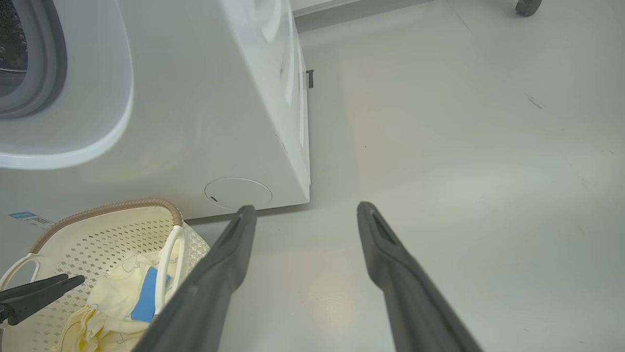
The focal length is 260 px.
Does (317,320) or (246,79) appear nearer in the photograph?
(246,79)

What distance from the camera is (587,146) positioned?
0.415m

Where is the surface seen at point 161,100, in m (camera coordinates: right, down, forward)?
(-0.150, -0.075, 0.252)

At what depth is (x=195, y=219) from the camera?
49.8 cm

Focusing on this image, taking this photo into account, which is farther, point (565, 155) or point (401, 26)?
point (401, 26)

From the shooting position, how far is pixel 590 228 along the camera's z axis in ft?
1.139

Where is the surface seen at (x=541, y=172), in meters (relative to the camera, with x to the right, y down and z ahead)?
(0.364, -0.005, 0.409)

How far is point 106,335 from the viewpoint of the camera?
0.328 metres

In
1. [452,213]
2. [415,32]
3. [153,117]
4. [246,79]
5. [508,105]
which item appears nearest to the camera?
[246,79]

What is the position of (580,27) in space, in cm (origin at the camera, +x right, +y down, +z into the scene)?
(61.7, -34.2, 57.3)

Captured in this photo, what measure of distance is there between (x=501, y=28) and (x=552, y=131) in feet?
1.124

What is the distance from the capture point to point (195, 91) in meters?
0.246

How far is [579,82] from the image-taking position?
0.490 metres

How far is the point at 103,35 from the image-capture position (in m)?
0.213

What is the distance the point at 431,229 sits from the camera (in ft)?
1.301

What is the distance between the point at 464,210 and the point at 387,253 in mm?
382

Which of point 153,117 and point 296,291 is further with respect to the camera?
point 296,291

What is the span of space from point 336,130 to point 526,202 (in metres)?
0.349

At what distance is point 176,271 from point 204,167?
0.443 feet

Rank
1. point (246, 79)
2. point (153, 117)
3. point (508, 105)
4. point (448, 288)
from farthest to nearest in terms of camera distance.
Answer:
1. point (508, 105)
2. point (448, 288)
3. point (153, 117)
4. point (246, 79)

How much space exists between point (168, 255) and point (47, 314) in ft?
0.889

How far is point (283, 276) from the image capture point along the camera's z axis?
1.323ft

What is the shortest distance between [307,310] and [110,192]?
0.350m
